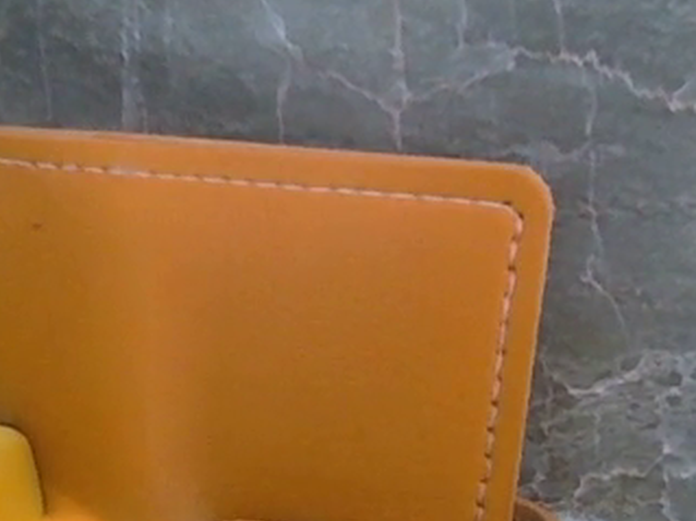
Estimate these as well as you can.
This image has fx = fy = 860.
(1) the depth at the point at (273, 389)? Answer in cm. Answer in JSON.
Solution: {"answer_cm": 9.5}
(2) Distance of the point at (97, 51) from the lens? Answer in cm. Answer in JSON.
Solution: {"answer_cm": 11.0}
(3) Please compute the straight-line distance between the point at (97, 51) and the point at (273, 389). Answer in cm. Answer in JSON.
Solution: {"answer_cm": 5.0}
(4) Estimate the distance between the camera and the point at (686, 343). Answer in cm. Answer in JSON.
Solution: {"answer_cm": 10.1}
